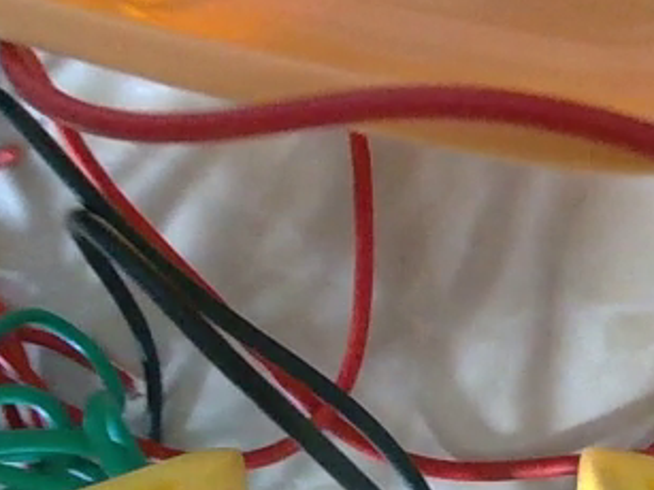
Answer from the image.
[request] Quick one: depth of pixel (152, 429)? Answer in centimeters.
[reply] Approximately 16.8 centimeters.
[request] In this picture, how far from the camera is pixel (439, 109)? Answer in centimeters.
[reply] About 7.8 centimeters.
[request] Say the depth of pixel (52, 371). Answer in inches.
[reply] 7.0 inches, roughly.
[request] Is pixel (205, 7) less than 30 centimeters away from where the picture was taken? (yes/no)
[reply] Yes
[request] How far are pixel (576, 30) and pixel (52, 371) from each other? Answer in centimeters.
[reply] Just about 12.3 centimeters.
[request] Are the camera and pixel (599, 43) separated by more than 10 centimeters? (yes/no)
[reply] Yes
